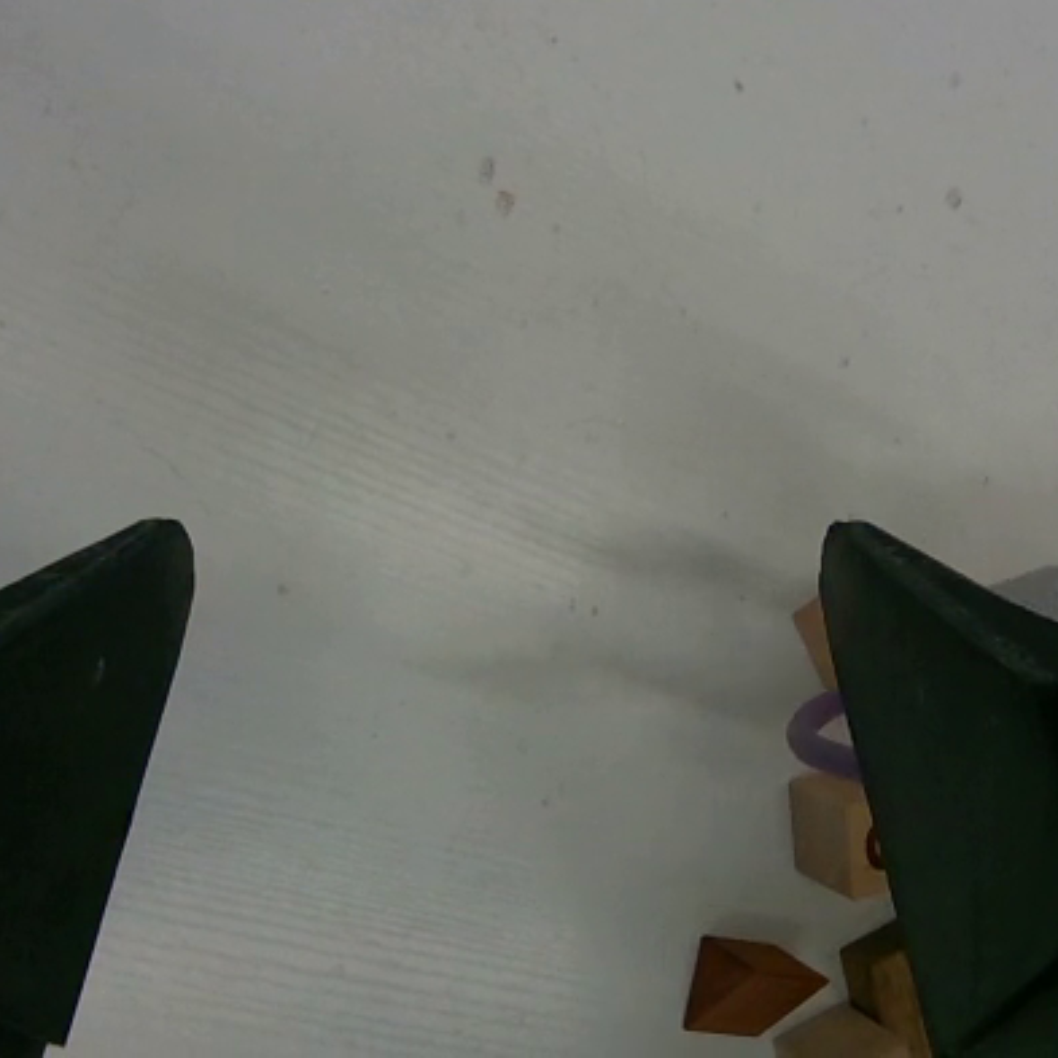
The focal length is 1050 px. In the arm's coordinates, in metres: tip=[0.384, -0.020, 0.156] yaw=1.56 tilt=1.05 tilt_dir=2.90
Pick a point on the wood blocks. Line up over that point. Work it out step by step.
Wood blocks: pixel (838, 835)
Where the gripper would land: (310, 591)
Error right in the image ≈ 0.162 m
Error up in the image ≈ -0.074 m
Image right, in the arm's axes = (cos(yaw), sin(yaw)) = (cos(1.56), sin(1.56)) = (0.011, 1.000)
Image up, in the arm's axes = (-sin(yaw), cos(yaw)) = (-1.000, 0.011)
Move = error right * image right + error up * image up = 0.162 * (0.011, 1.000) + (-0.074) * (-1.000, 0.011) = (0.076, 0.161) m
Target = tip + move = (0.384, -0.020) + (0.076, 0.161) = (0.460, 0.141) m
Length of the move = sqrt(0.076^2 + 0.161^2) = 0.178 m
Lined up already (within 0.02 m)? 0.178 >= 0.02, so no
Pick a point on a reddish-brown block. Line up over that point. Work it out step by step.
Reddish-brown block: pixel (752, 981)
Where the gripper would land: (310, 591)
Error right in the image ≈ 0.135 m
Error up in the image ≈ -0.116 m
Image right, in the arm's axes = (cos(yaw), sin(yaw)) = (cos(1.56), sin(1.56)) = (0.011, 1.000)
Image up, in the arm's axes = (-sin(yaw), cos(yaw)) = (-1.000, 0.011)
Move = error right * image right + error up * image up = 0.135 * (0.011, 1.000) + (-0.116) * (-1.000, 0.011) = (0.117, 0.134) m
Target = tip + move = (0.384, -0.020) + (0.117, 0.134) = (0.501, 0.114) m
Length of the move = sqrt(0.117^2 + 0.134^2) = 0.178 m
Lined up already (within 0.02 m)? 0.178 >= 0.02, so no
